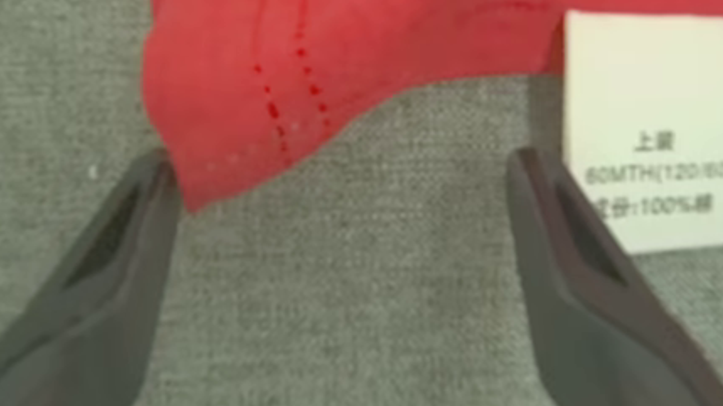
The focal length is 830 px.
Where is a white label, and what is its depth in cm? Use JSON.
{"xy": [656, 66], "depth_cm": 10.3}
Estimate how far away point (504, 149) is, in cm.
11.1
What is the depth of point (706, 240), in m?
0.105
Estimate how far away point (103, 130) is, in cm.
10.6
